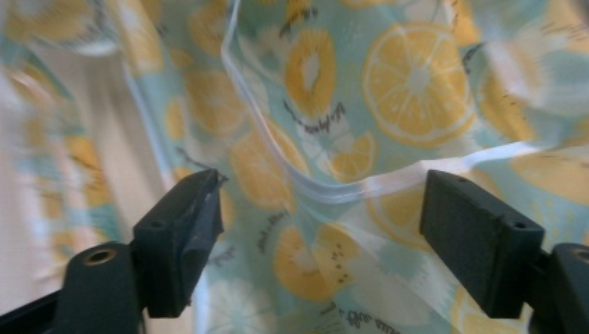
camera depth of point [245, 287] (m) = 0.167
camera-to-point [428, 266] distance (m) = 0.125
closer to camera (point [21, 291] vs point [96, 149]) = point [21, 291]
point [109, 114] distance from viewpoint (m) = 0.199
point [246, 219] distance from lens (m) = 0.179
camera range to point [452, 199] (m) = 0.088
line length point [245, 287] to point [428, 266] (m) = 0.096
